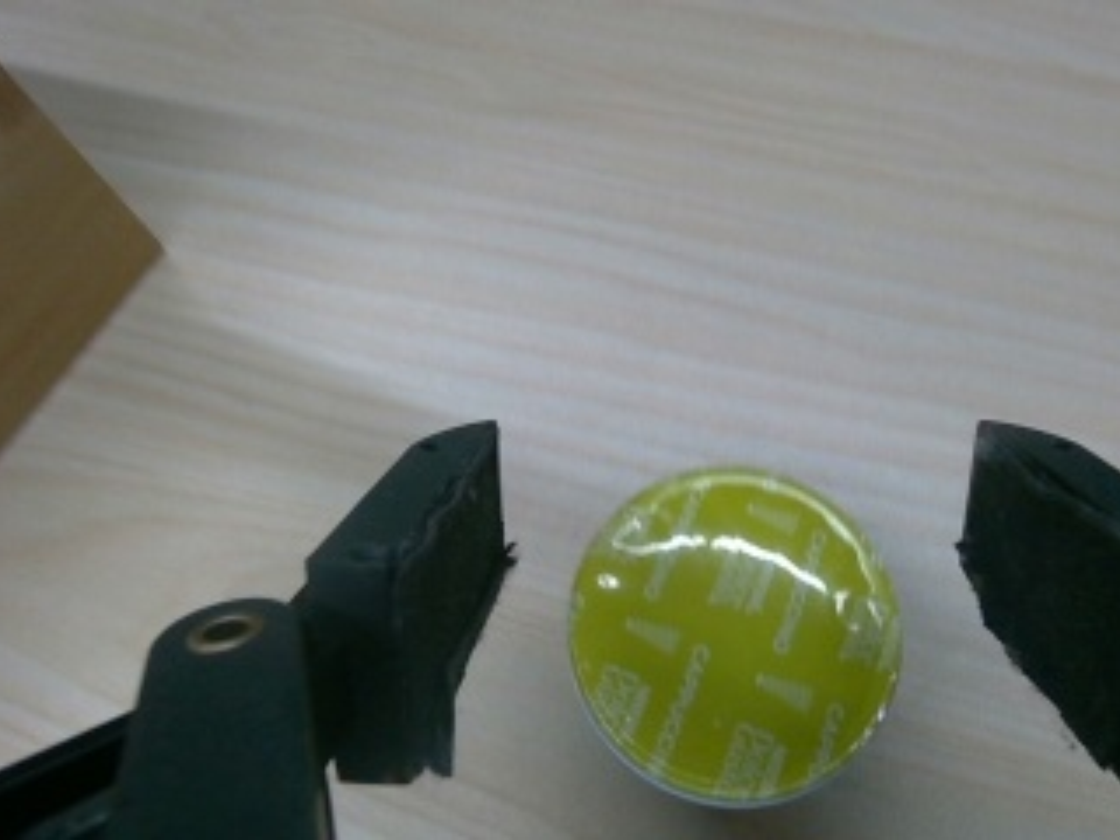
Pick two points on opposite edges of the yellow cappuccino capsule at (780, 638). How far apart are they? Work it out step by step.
Actual span ~ 5.2 cm
Endpoints: (572, 638), (901, 638)
Span in the image = 901 - 572 = 329 px
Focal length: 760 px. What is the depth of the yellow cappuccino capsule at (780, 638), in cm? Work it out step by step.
Distance from the camera = focal length * actual span / span in the image = 760 * 5.2 / 329 = 12.0 cm
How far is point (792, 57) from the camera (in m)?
0.244
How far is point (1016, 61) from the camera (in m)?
0.241
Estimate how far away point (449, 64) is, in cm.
24.5
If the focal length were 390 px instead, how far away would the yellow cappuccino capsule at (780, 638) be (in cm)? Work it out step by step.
Distance from the camera = focal length * actual span / span in the image = 390 * 5.2 / 329 = 6.2 cm
